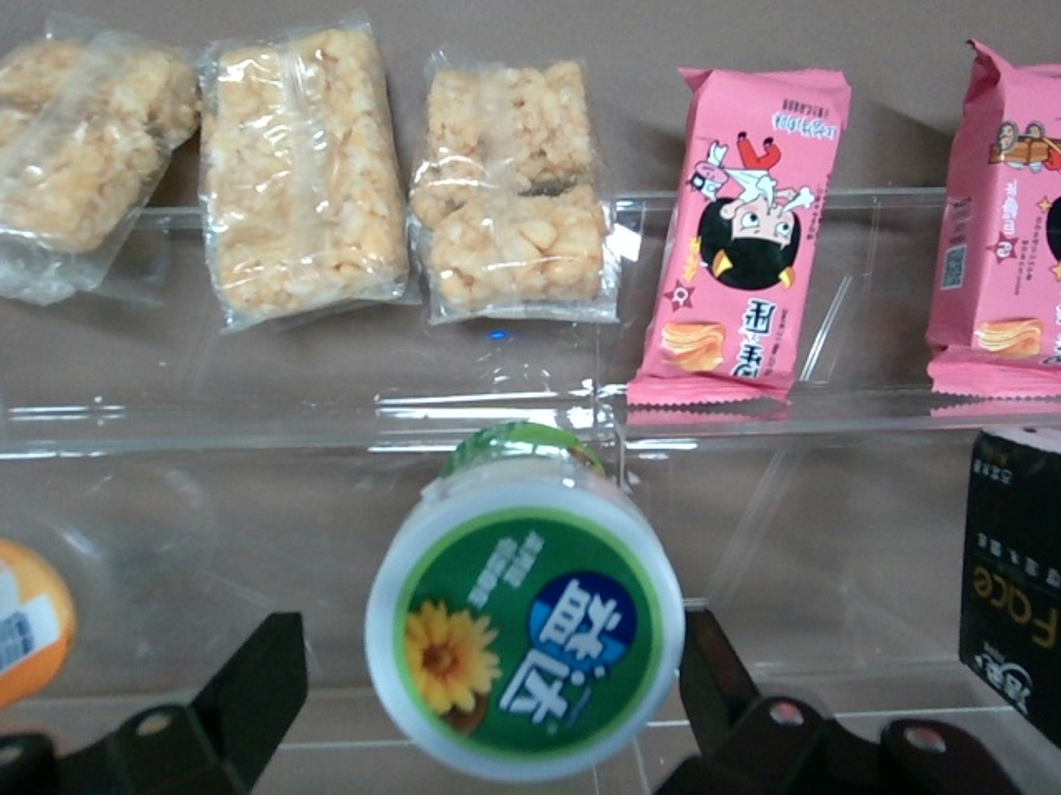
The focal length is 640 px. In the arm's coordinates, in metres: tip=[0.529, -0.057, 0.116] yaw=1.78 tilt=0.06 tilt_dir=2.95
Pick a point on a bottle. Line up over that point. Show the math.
Bottle: at (489, 671)
Where the gripper would land: (497, 617)
Gap right in the picture ≈ 0.001 m
Gap up in the picture ≈ 0.011 m (measured in the arm's xy plane; from this camera angle, the point appears below the landing spot)
Picture right, in the arm's axes = (cos(yaw), sin(yaw)) = (cos(1.78), sin(1.78)) = (-0.208, 0.978)
Picture up, in the arm's axes = (-sin(yaw), cos(yaw)) = (-0.978, -0.208)
Move = gap right * picture right + gap up * picture up = 0.001 * (-0.208, 0.978) + 0.011 * (-0.978, -0.208) = (-0.011, -0.001) m
Goal = tip + move = (0.529, -0.057) + (-0.011, -0.001) = (0.518, -0.058) m
Distance to move = sqrt((-0.011)^2 + (-0.001)^2) = 0.011 m
Already lined up (within 0.02 m)? 0.011 < 0.02, so yes
